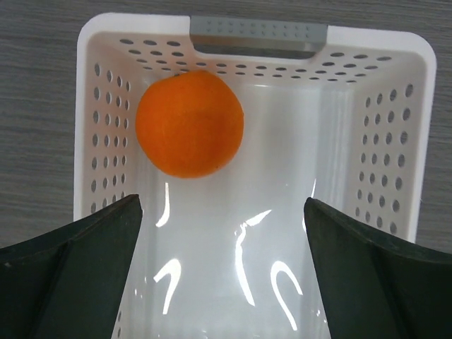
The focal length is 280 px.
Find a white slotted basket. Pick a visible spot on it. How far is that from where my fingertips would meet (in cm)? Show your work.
Where the fingertips would meet: at (222, 202), depth: about 14.9 cm
White slotted basket: at (337, 119), depth: about 23.9 cm
Forward = object depth - fingertip depth = 23.9 - 14.9 = 9.0 cm
Right of the fingertips: about 9.9 cm
Down from the fingertips: about -6.1 cm
Straight-line distance = sqrt(forward^2 + right^2 + down^2) = sqrt(9.0^2 + 9.9^2 + (-6.1)^2) = 14.7 cm
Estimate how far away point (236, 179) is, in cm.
24.4
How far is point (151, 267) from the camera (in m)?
0.251
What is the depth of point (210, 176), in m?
0.244
